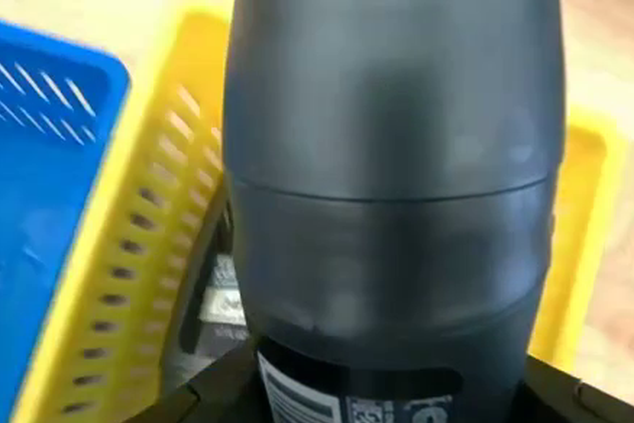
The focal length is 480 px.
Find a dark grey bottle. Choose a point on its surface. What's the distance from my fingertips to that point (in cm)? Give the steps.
Where the fingertips would meet: pixel (365, 346), depth ≈ 10.9 cm
Dark grey bottle: pixel (388, 189), depth ≈ 5.1 cm
Ahead = object depth - fingertip depth = 5.1 - 10.9 = -5.8 cm
Right of the fingertips ≈ -0.3 cm
Down from the fingertips ≈ -2.7 cm
Distance = √(ahead² + right² + down²) = √((-5.8)² + (-0.3)² + (-2.7)²) = 6.4 cm
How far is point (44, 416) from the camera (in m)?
0.103
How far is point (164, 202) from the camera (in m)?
0.125
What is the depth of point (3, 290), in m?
0.159
